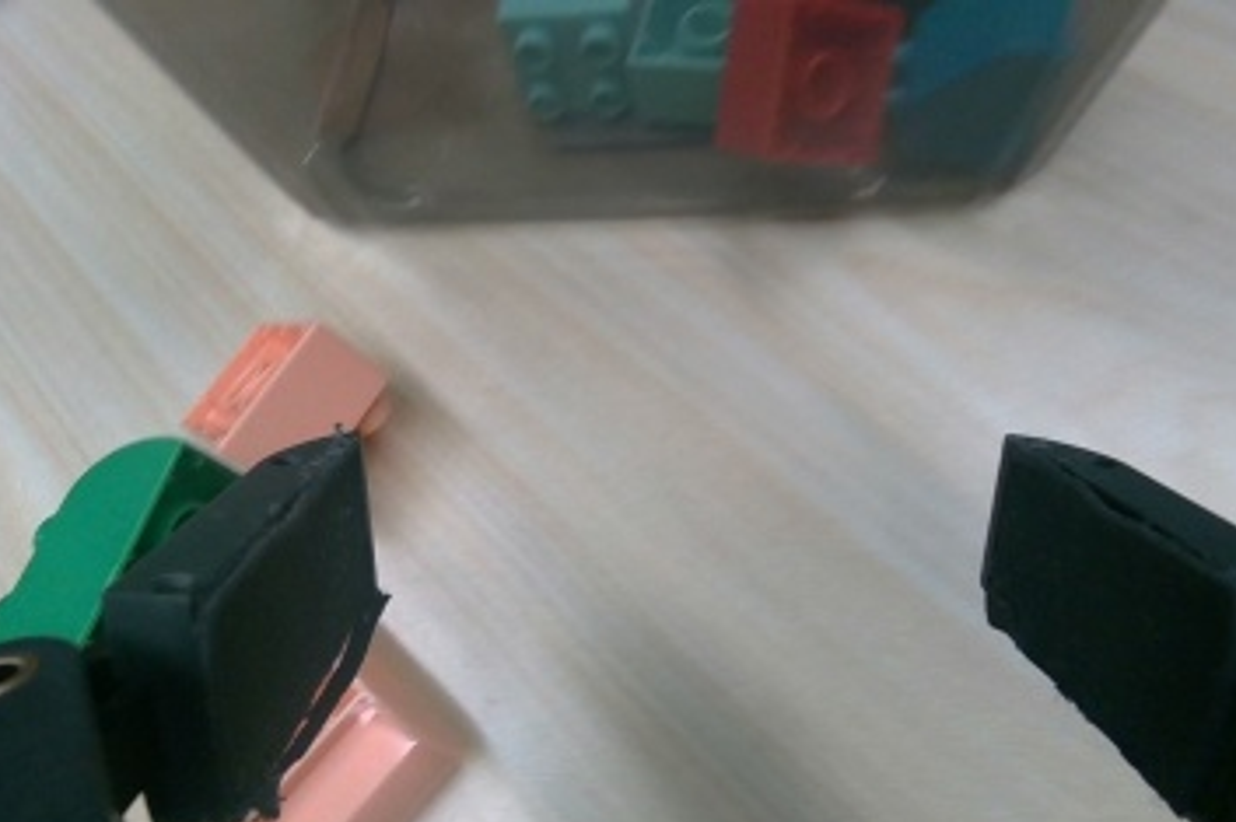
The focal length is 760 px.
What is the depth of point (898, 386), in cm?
16.8
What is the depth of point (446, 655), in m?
0.157
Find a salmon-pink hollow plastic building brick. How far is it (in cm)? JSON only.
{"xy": [299, 386], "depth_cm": 15.0}
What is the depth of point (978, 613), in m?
0.147
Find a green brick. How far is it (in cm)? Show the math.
Pixel: (677, 61)
Edges: (628, 62), (723, 62)
Size in pixels = 723 - 628 = 95 px
Actual size ~ 1.8 cm
Depth = focal length * actual size / size in pixels = 760 * 1.8 / 95 = 14.4 cm
